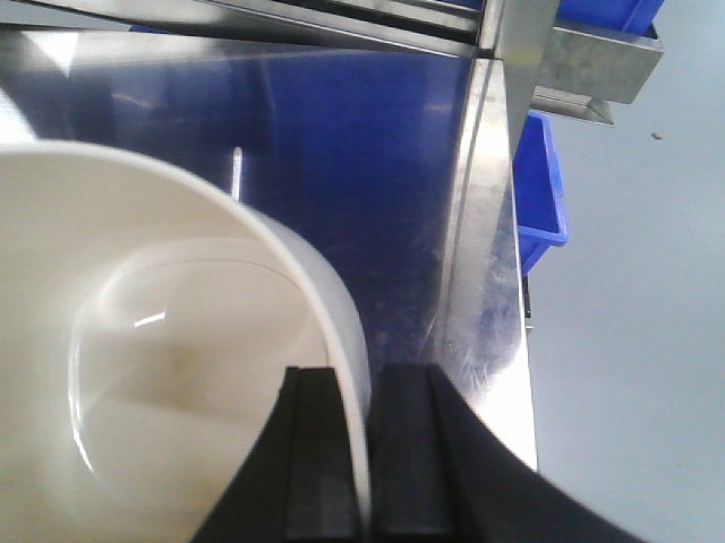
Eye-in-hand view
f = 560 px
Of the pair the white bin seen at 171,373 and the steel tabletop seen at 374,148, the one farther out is the steel tabletop.
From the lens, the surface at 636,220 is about 1.709 m away.
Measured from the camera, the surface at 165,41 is 0.530 m away.
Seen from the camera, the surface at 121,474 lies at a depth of 0.161 m.
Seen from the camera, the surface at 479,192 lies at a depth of 0.433 m.
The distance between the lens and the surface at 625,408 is 1.256 m.
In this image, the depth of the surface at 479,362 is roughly 0.340 m.
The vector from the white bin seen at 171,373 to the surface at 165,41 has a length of 0.452 m.
